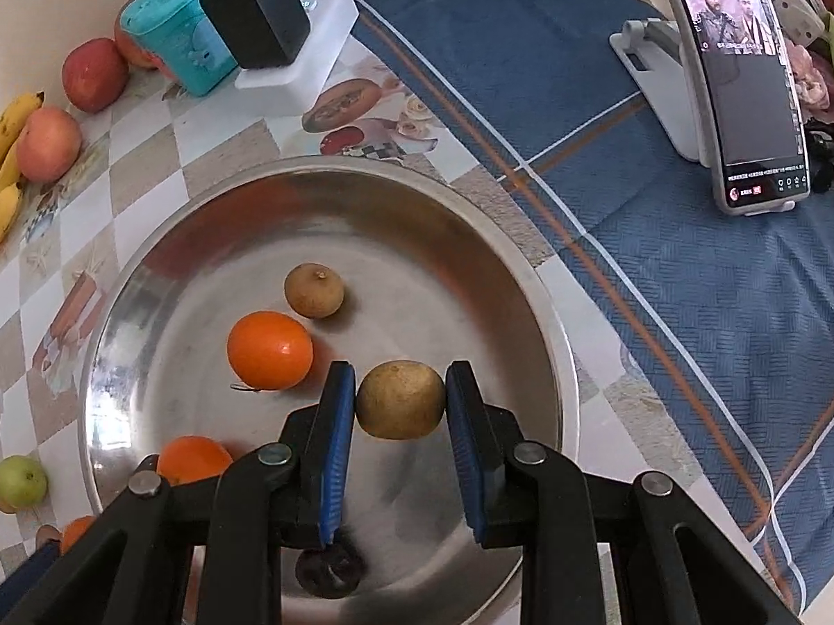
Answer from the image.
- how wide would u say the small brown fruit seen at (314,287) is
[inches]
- 1.0 in
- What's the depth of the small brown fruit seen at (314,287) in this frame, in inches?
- 7.1 in
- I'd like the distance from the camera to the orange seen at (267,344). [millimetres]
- 163 mm
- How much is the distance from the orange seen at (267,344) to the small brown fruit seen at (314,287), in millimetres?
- 32 mm
